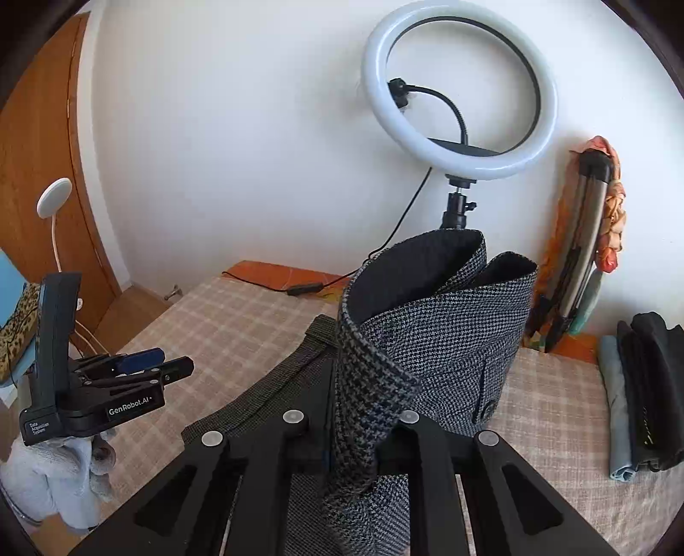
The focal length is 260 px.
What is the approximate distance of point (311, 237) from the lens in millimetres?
490

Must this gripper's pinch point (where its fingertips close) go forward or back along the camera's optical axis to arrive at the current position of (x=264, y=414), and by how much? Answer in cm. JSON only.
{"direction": "forward", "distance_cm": 10.3}

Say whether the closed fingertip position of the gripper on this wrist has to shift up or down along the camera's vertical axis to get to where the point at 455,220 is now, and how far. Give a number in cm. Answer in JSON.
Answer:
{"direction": "up", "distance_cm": 12.8}

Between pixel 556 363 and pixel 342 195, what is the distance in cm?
43.8

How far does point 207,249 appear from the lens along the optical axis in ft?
2.173

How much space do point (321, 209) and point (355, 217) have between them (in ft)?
0.218

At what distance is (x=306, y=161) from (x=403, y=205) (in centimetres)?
18.6

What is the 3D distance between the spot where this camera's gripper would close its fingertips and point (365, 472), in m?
0.066

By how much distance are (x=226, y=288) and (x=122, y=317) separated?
40.51 inches

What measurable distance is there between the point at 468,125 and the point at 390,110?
0.122 meters

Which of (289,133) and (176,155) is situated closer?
(289,133)

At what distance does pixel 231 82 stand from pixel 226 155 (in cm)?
16.9

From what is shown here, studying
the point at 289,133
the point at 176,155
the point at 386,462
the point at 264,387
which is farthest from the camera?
the point at 176,155

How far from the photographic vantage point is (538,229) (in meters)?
0.303

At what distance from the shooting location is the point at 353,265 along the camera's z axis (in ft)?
1.586

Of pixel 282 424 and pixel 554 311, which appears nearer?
pixel 282 424

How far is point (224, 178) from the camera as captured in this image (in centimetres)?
50.7

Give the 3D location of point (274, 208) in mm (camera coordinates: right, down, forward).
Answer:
(-140, -174, 491)

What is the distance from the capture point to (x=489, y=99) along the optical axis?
0.237 m

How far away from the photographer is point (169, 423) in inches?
8.87

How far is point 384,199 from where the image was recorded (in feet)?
1.288

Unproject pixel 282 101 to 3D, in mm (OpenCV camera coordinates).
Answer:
(-111, -345, 363)

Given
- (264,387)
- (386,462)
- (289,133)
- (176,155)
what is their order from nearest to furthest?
1. (386,462)
2. (264,387)
3. (289,133)
4. (176,155)

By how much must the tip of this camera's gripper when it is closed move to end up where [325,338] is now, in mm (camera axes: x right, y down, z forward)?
(-24, 14, 179)

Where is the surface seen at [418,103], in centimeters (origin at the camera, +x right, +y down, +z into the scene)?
(10.2, -26.6, 28.3)

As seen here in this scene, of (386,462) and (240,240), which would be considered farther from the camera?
(240,240)

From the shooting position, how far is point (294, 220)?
0.486 m
